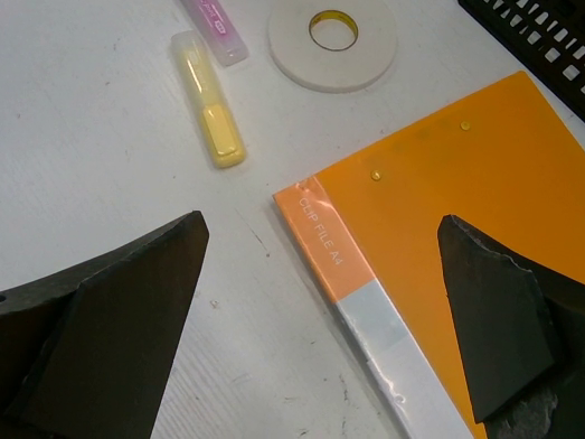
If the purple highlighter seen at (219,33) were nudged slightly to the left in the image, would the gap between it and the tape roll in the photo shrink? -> no
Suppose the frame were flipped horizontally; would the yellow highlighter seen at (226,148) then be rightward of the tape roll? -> yes
